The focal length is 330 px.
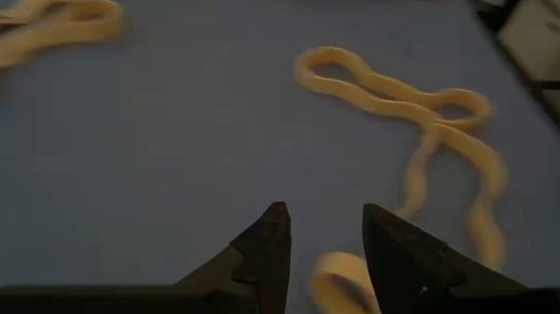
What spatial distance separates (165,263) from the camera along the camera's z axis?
0.18 m

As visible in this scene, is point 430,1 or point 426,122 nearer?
point 426,122

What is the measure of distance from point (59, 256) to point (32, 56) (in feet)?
0.60

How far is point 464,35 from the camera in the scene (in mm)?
335

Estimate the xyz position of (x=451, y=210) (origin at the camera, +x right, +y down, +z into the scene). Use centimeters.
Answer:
(11.2, 3.5, 20.9)

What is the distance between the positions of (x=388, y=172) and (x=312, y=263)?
8.5cm

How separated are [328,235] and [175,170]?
0.346 feet

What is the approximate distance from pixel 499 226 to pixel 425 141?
74mm

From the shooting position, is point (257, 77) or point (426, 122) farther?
point (257, 77)

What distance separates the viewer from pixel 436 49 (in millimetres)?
316

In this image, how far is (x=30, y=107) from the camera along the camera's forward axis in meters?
0.24

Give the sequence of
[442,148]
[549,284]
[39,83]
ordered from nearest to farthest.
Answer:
[549,284]
[442,148]
[39,83]

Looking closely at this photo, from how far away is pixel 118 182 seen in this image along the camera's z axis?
211 mm

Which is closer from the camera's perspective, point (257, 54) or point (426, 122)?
point (426, 122)

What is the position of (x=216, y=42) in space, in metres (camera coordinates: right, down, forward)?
(-0.056, -0.103, 0.303)

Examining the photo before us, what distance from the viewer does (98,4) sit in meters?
0.30

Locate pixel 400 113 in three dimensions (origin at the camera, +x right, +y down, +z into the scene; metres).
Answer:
(0.093, -0.034, 0.250)

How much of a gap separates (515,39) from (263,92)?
7.587 feet

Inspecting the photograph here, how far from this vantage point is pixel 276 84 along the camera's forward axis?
0.27 meters

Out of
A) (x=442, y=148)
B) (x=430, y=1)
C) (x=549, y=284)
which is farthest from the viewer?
(x=430, y=1)

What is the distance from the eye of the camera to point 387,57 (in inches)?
11.94

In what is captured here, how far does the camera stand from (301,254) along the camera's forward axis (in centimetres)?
18.8

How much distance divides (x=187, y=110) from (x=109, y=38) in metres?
0.12
